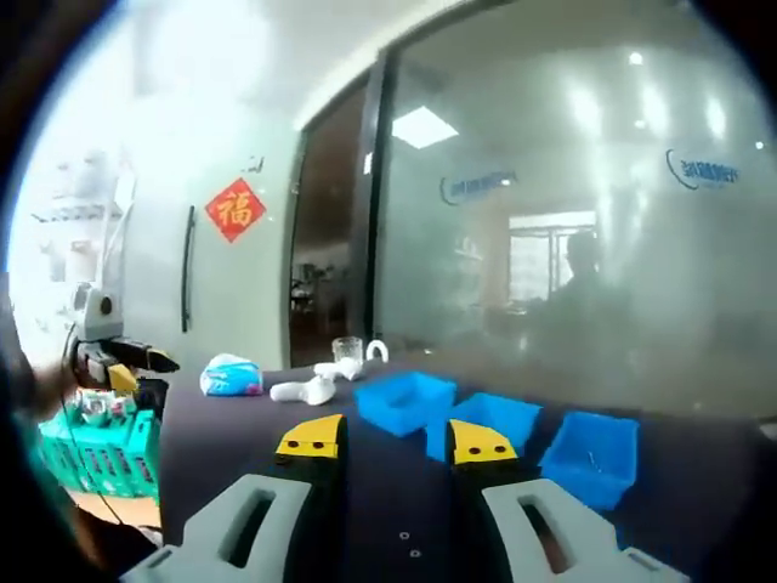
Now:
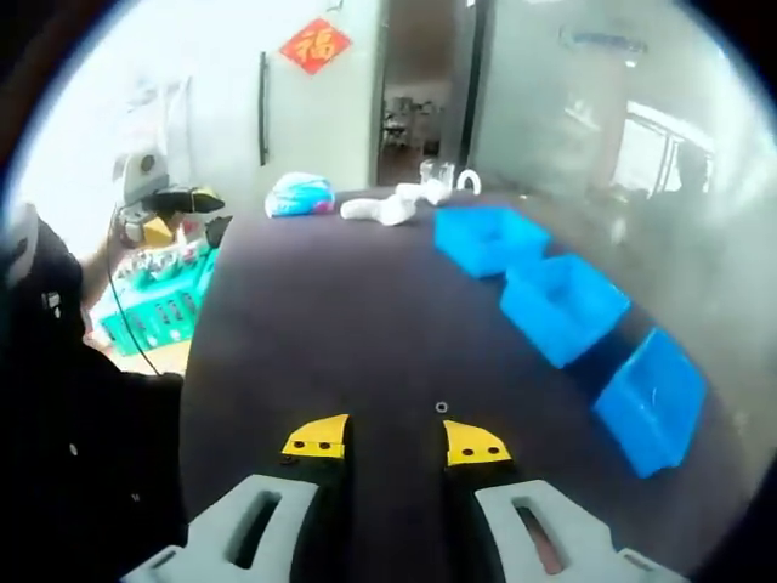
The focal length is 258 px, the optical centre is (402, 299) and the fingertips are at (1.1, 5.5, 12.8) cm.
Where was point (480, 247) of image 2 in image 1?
[398, 409]
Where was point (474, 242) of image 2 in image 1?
[392, 406]
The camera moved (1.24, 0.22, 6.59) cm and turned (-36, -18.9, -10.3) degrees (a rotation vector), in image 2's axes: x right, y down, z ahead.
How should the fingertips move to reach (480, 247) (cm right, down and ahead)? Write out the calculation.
Same point in image 1: (398, 409)
Lens distortion: small
With the camera's turn undone = (398, 409) rotated by (36, 18.9, 10.3) degrees = (481, 246)
Shift in x = 481 − 480 = 1 px, too small to triangulate
Depth ≈ 31.7 cm
Right of the camera ≈ 10.0 cm
Down from the camera ≈ -6.7 cm
Offset = (right, down, depth) − fingertips = (10.0, -6.7, 31.7) − (1.1, 5.5, 12.8) = (8.9, -12.2, 18.9) cm
If I closed now, would that point be between the fingertips? no
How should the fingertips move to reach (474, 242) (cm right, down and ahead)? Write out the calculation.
Same point in image 1: (392, 406)
Lens distortion: small
With the camera's turn undone = (392, 406) rotated by (36, 18.9, 10.3) degrees = (476, 242)
Shift in x = 476 − 474 = 2 px, too small to triangulate
Depth ≈ 32.4 cm
Right of the camera ≈ 9.4 cm
Down from the camera ≈ -7.5 cm
Offset = (right, down, depth) − fingertips = (9.4, -7.5, 32.4) − (1.1, 5.5, 12.8) = (8.3, -13.0, 19.6) cm
If I closed now, would that point be between the fingertips? no
